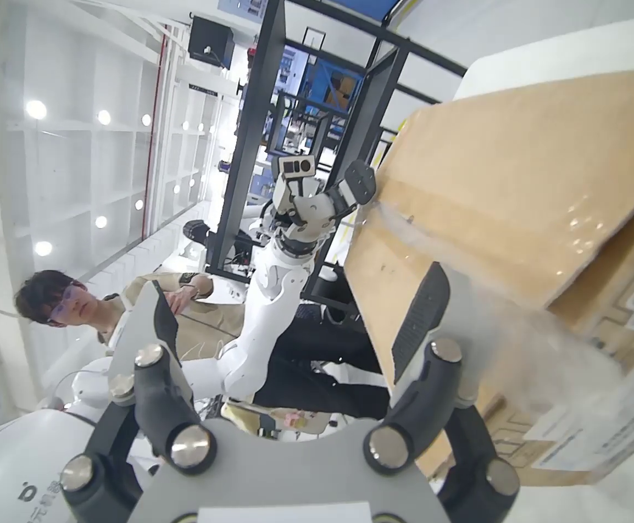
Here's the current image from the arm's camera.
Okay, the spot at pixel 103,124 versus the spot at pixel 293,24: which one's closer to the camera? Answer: the spot at pixel 293,24
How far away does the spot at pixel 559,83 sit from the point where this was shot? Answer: 145 millimeters
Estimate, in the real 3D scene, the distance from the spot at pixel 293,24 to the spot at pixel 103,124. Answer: 2986 millimeters
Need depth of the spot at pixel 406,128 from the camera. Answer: 333 millimeters
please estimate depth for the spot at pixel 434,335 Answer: 79 millimeters
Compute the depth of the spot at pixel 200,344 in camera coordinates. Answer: 884 millimeters
